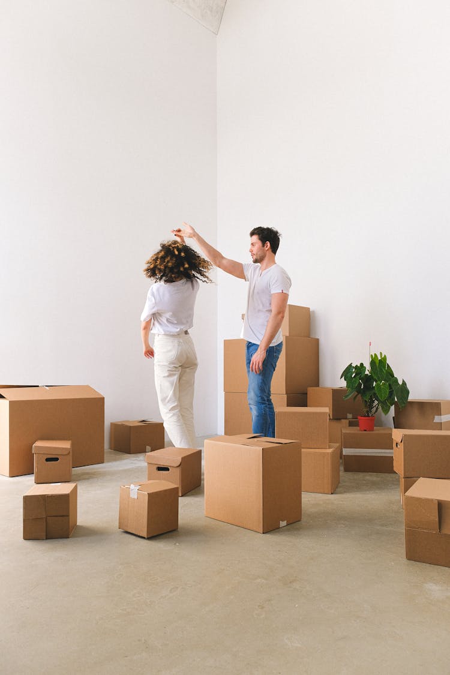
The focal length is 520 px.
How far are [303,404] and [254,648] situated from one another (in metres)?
2.87

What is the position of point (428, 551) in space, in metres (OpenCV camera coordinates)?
(0.63, 0.67, 1.61)

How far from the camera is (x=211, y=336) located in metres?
4.96

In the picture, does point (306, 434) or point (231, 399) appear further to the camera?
point (231, 399)

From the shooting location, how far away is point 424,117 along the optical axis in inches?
142

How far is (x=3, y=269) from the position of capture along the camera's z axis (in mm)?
3543

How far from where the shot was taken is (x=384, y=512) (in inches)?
86.1

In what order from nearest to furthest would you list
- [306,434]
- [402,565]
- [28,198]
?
[402,565] < [306,434] < [28,198]

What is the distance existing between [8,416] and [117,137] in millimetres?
2524

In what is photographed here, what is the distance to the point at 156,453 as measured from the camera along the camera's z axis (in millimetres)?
2490

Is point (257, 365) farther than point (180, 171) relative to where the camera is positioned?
No

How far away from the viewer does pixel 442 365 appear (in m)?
3.46

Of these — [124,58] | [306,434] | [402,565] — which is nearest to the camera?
[402,565]

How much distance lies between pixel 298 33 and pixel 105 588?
4615 millimetres

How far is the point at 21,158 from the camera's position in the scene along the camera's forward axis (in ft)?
12.1

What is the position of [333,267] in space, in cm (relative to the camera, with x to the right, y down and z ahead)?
(86, -56, 411)

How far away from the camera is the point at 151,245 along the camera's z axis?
14.6ft

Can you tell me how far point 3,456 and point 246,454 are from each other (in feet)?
5.72

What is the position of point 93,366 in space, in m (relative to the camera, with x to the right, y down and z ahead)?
(-1.02, 0.23, 4.00)

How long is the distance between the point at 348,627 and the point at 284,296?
68.2 inches

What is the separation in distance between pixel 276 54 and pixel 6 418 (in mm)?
3872

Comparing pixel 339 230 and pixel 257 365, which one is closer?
pixel 257 365

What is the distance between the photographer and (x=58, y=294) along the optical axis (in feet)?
12.6
